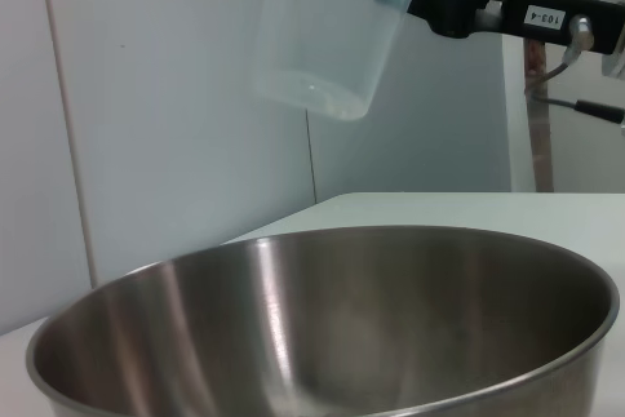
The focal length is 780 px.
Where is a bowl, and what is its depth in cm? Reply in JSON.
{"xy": [366, 360], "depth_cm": 40.0}
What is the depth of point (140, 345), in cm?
35.6
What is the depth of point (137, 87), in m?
0.73
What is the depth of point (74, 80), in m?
0.67
